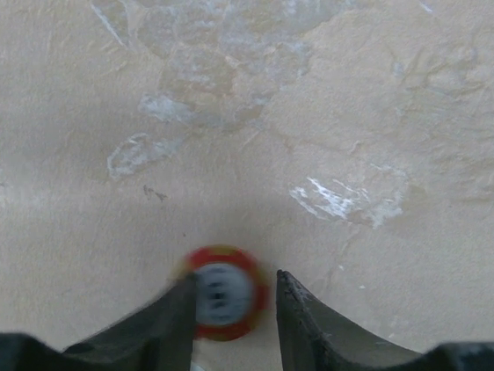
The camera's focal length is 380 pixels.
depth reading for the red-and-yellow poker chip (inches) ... 6.0
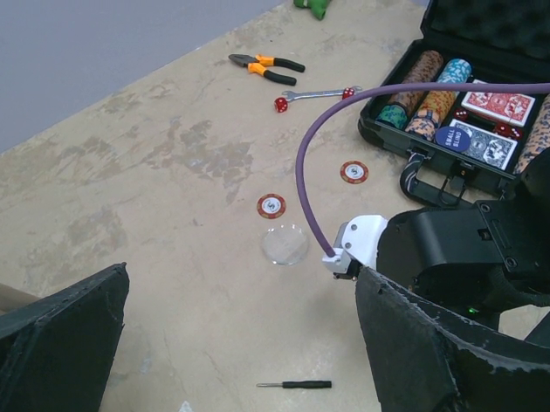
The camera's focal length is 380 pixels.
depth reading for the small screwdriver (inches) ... 15.8
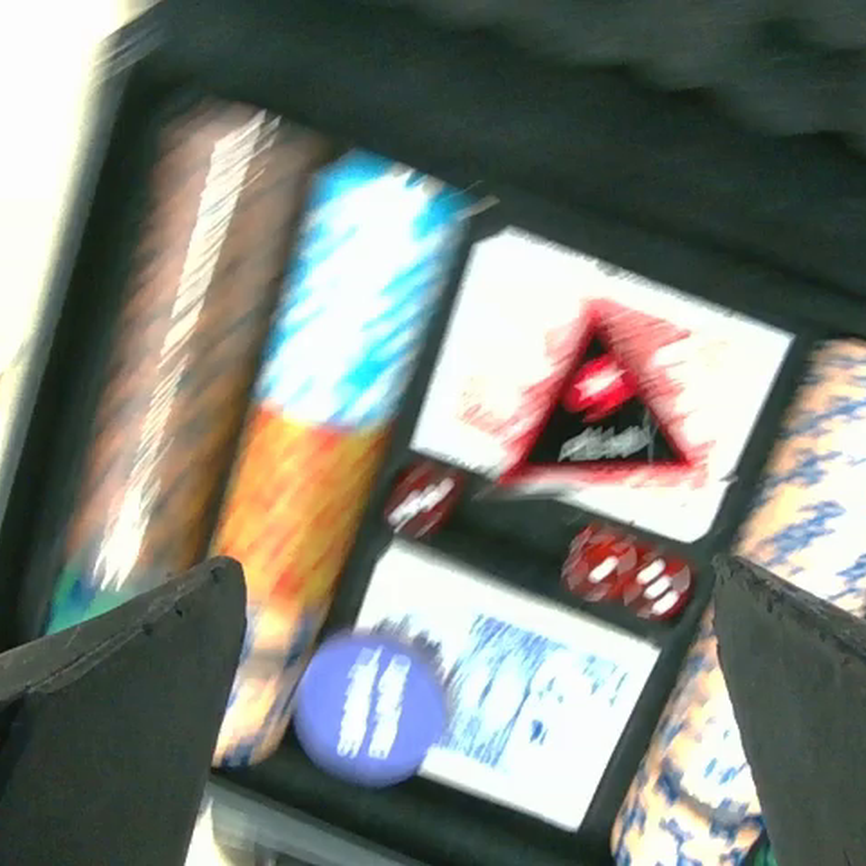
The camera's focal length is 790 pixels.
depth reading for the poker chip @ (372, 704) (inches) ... 9.6
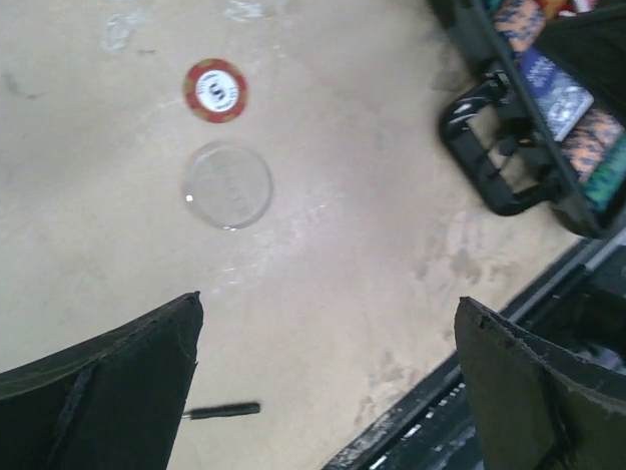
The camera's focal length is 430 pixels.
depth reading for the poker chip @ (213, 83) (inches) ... 10.9
